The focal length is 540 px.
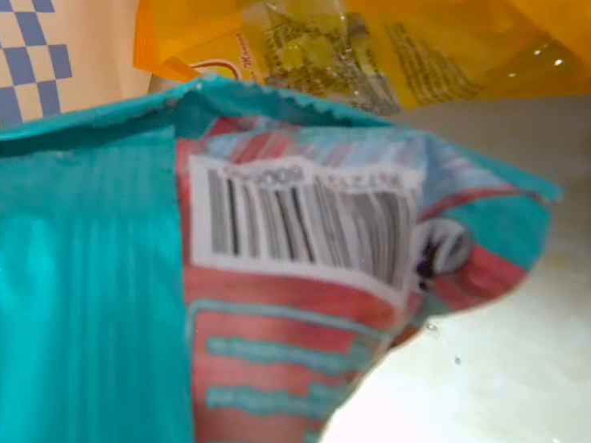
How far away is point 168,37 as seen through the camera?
0.611 feet

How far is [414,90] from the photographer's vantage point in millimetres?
186

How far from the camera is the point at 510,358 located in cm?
21.3

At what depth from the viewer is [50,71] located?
15.9 cm

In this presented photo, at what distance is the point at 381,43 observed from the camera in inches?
6.94

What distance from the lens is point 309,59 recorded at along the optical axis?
0.195m

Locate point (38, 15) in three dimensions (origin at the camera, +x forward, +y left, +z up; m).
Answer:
(0.159, 0.084, 0.064)

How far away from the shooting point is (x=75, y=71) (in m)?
0.172

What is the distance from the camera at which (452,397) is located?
8.66 inches

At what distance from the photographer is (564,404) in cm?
20.8

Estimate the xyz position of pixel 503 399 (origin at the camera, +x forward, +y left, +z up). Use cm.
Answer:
(21.4, -6.2, -5.2)
